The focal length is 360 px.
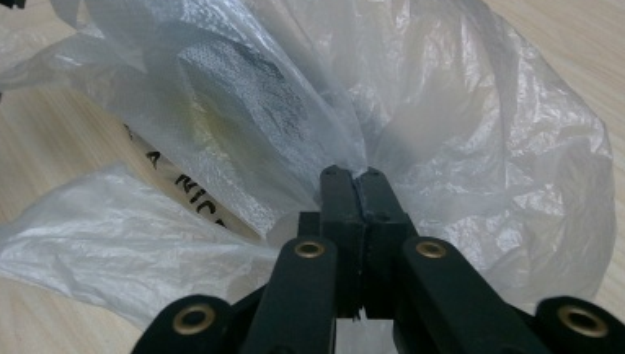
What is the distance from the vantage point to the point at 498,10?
25.3 centimetres

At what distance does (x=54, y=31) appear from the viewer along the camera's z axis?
26.9 cm

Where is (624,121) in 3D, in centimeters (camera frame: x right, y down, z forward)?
(19.2, -3.4, 21.3)

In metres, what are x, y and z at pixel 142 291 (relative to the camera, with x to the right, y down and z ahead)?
(-0.087, 0.059, 0.183)

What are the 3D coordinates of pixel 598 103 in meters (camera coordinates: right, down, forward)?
(0.180, -0.046, 0.218)

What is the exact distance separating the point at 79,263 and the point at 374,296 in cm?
17.5

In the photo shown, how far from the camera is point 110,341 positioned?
181 millimetres

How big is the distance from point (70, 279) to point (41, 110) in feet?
0.417

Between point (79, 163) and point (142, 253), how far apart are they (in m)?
0.082

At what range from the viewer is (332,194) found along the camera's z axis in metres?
0.092

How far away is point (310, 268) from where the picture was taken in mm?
67

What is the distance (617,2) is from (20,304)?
0.426m

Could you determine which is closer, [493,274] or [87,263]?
[493,274]

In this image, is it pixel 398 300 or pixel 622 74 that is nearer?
pixel 398 300

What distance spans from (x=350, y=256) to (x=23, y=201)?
8.92 inches

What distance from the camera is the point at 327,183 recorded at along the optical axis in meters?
0.100

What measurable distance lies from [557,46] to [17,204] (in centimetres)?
36.2

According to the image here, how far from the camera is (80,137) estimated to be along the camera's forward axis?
0.756 ft

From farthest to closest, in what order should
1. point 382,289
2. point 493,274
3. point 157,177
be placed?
point 157,177 > point 493,274 > point 382,289

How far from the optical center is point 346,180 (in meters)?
0.105

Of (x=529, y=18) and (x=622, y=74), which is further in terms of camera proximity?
(x=529, y=18)

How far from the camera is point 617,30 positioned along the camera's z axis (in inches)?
9.44

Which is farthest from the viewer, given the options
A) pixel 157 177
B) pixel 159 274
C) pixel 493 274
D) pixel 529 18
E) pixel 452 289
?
pixel 529 18
